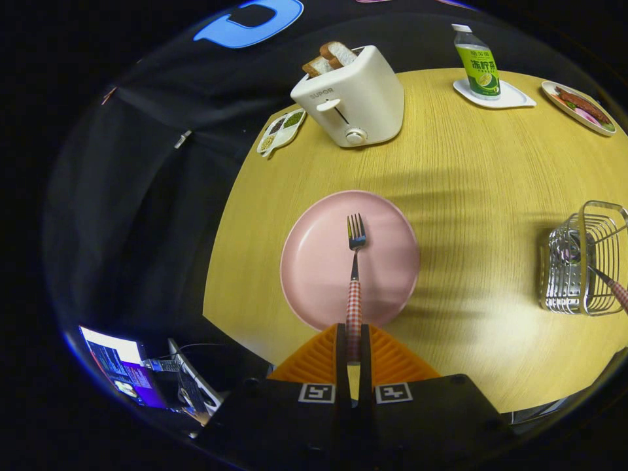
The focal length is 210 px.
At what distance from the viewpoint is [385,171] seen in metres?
0.29

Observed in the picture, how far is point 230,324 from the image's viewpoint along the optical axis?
1.381ft

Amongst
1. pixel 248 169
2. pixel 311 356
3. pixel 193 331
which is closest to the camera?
pixel 311 356

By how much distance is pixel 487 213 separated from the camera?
0.18m

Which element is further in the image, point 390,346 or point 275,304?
point 275,304

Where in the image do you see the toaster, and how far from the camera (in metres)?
(354, 98), 0.226 metres

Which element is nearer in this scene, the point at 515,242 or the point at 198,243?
the point at 515,242

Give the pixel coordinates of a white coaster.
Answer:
[508, 97]

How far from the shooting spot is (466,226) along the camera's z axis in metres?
0.20

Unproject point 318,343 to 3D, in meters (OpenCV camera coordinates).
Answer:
(0.000, 0.069, 0.107)

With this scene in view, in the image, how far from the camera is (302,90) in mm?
237

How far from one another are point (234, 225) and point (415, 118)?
1.566 feet

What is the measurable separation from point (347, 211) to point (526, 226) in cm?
24.0

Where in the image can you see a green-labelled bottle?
(477,61)

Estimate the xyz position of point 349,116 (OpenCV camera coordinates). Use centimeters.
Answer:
(4.2, -19.8, 26.4)

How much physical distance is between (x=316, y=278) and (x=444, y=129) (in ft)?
1.10

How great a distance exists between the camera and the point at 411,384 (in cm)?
5.5

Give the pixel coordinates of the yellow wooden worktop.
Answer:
(475, 184)

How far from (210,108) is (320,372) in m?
1.02

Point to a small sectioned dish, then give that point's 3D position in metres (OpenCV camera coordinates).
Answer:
[281, 131], at (-0.103, -0.327, 0.528)

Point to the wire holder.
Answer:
(590,262)

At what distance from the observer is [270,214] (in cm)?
42.7

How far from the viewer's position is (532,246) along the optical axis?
5.44 inches
